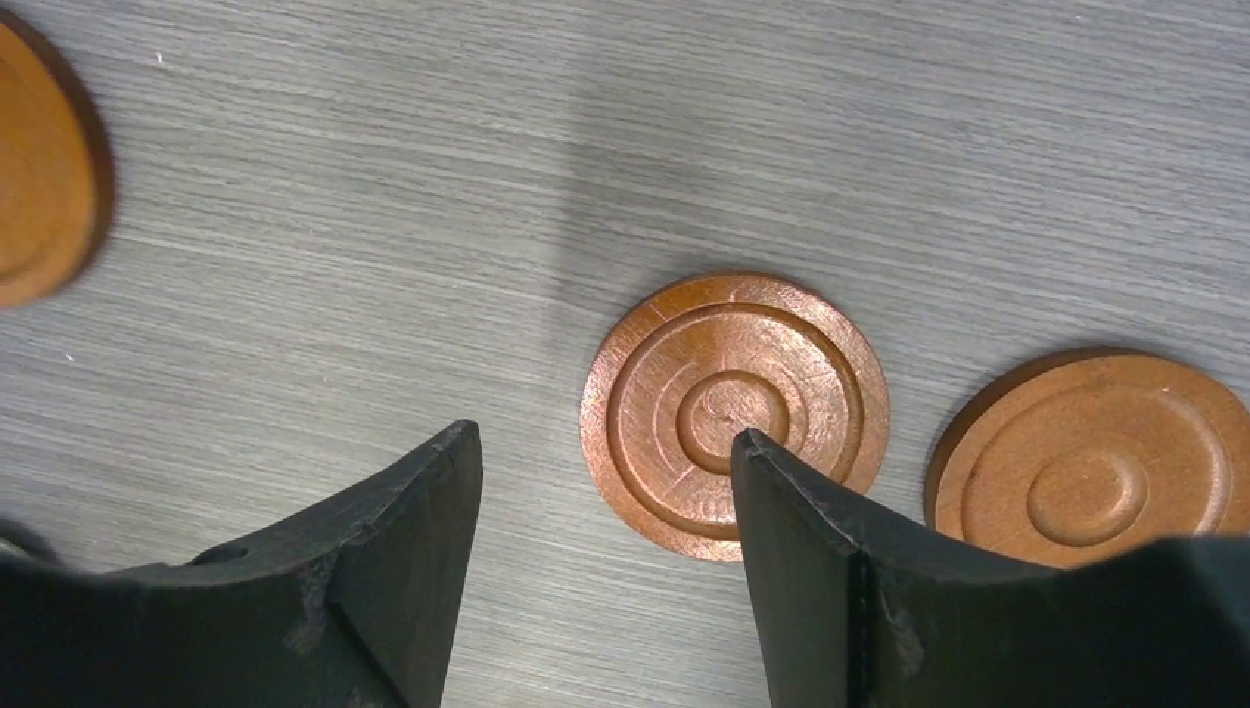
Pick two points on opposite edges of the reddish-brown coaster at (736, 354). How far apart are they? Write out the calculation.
Physical size ≈ 10.8 cm
Edge pixels: (595, 483), (861, 336)
Size in the image = √((861 - 595)² + (483 - 336)²) = 304 px
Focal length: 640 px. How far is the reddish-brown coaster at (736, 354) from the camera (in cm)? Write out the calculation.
Depth = focal length · physical size / size in the image = 640 · 10.8 / 304 = 22.7 cm
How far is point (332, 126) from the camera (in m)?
0.218
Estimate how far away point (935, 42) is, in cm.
19.7
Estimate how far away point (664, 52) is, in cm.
20.4
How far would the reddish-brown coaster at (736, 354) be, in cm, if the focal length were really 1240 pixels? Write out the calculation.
Depth = focal length · physical size / size in the image = 1240 · 10.8 / 304 = 44.1 cm
